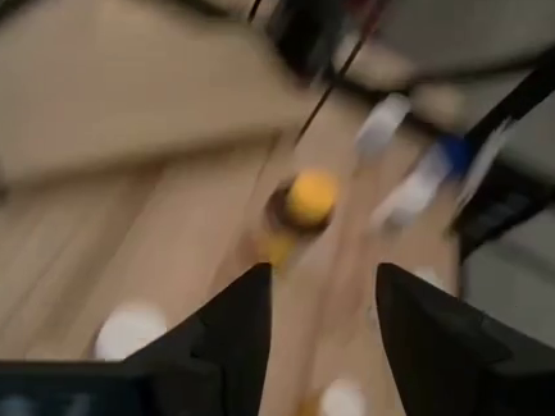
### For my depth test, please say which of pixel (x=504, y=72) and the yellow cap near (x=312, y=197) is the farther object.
pixel (x=504, y=72)

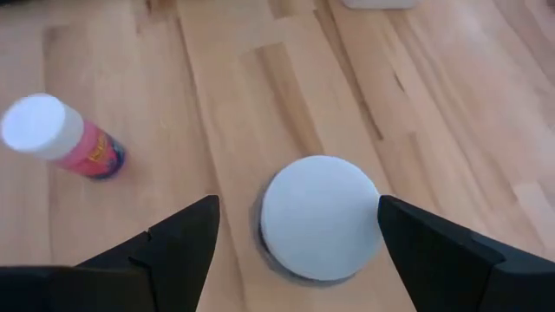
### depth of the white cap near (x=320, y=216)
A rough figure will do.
approximately 4 inches

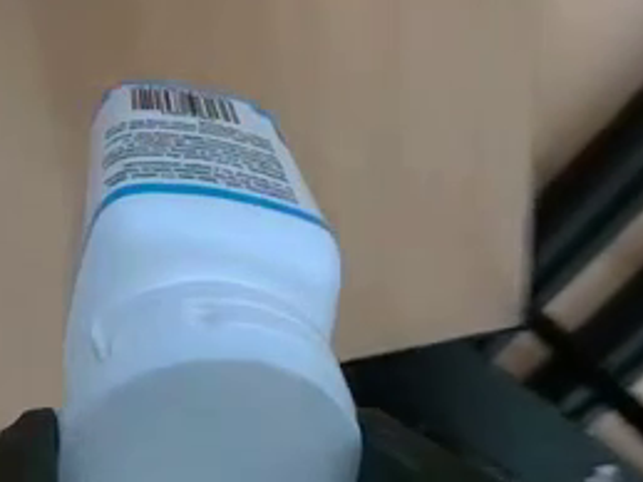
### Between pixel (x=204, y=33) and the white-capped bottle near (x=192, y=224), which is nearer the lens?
the white-capped bottle near (x=192, y=224)

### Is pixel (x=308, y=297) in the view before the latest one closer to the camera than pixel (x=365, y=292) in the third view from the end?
yes

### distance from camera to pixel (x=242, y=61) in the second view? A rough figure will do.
approximately 11 inches

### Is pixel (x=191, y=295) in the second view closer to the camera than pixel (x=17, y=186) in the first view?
yes

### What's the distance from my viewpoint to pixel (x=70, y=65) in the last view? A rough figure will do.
approximately 8 inches

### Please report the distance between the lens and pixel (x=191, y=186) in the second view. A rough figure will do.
approximately 9 inches

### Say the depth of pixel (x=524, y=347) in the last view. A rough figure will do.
approximately 12 inches

